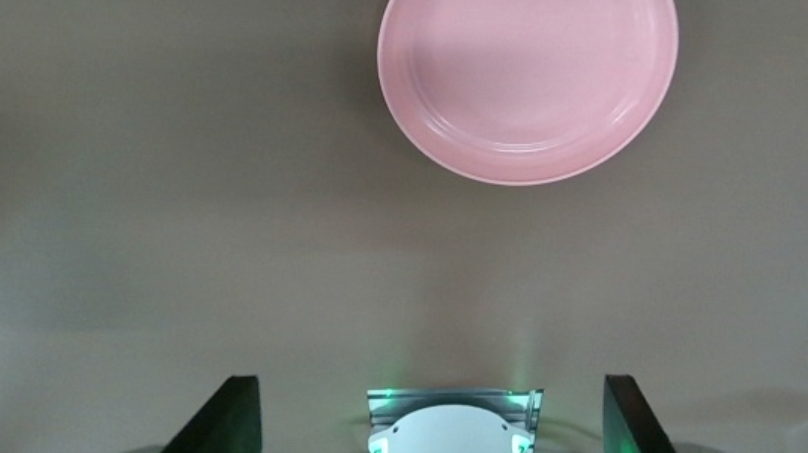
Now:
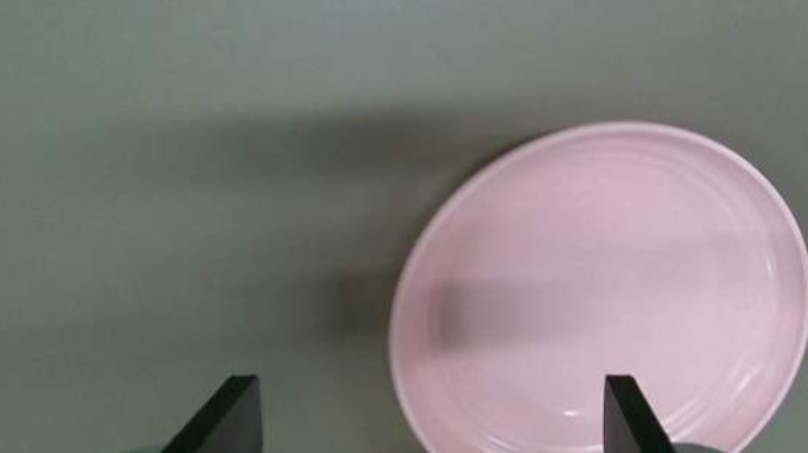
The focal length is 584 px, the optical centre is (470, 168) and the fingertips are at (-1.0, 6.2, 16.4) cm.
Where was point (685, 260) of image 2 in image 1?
[593, 19]
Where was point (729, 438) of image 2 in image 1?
[604, 150]
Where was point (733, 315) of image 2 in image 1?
[623, 64]
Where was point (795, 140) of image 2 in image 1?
out of view
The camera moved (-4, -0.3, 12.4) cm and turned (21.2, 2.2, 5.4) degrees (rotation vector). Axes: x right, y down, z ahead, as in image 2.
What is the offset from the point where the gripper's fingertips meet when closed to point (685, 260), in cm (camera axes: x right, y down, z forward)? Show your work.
Match in image 1: (593, 19)
Lens distortion: small
Without the rotation = (593, 19) rotated by (-21.2, -2.2, -5.4) degrees = (563, 229)
Shift in x = 563 − 685 = -122 px
Pixels from centre = 563 − 470 = 93 px
Depth = (focal length × move right − pixels from centre × move ahead) / shift = (584 × (-4) − 93 × 12.4) / (-122) = (-2336 − 1153.2) / (-122) = -3489.2 / (-122) = 28.6 cm
Right of the camera = (x − centre x) × depth / focal length = (685 − 470) × 28.6 / 584 = 10.5 cm
Down from the camera = (y − centre y) × depth / focal length = (260 − 168) × 28.6 / 584 = 4.5 cm
Offset = (right, down, depth) − fingertips = (10.5, 4.5, 28.6) − (-1.0, 6.2, 16.4) = (11.5, -1.7, 12.2) cm
Would the fingertips close on that exact spot? no
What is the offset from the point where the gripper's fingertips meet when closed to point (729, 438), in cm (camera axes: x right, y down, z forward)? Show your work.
Match in image 1: (604, 150)
Lens distortion: small
Without the rotation = (604, 150) rotated by (-21.2, -2.2, -5.4) degrees = (595, 360)
Shift in x = 595 − 729 = -134 px
Pixels from centre = 595 − 470 = 125 px
Depth = (focal length × move right − pixels from centre × move ahead) / shift = (584 × (-4) − 125 × 12.4) / (-134) = (-2336 − 1550) / (-134) = -3886 / (-134) = 29.0 cm
Right of the camera ≈ 13.0 cm
Down from the camera ≈ 13.6 cm
Offset = (right, down, depth) − fingertips = (13.0, 13.6, 29.0) − (-1.0, 6.2, 16.4) = (14.0, 7.4, 12.6) cm
Would the fingertips close on that exact spot? no
